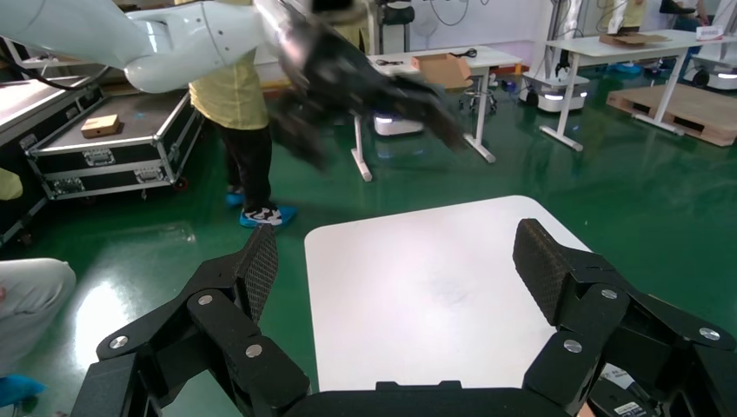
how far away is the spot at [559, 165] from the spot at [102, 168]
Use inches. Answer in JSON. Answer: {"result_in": 120.5}
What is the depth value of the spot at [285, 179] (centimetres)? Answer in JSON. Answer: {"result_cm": 274.4}
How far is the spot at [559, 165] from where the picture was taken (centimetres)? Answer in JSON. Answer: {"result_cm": 276.6}
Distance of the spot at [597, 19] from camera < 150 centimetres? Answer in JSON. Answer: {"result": false}
